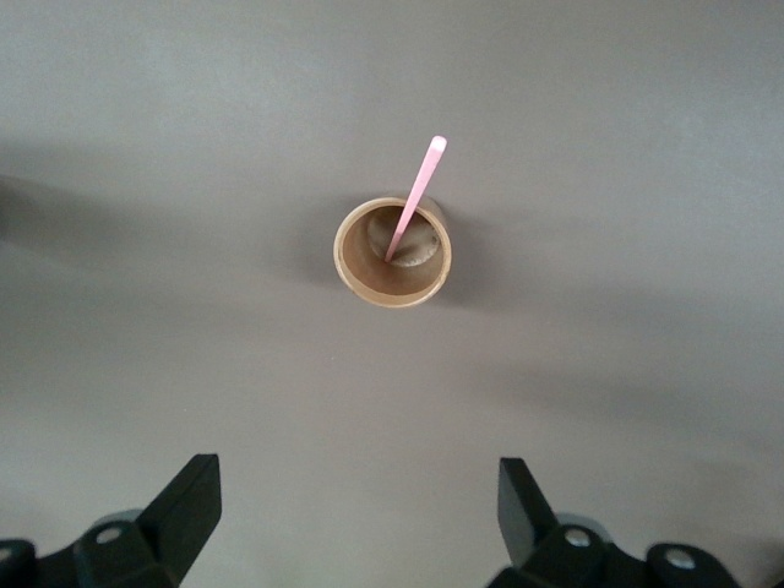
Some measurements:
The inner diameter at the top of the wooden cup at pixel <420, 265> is 3 inches.
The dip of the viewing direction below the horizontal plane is 74°.
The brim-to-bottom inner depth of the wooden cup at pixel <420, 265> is 5 inches.
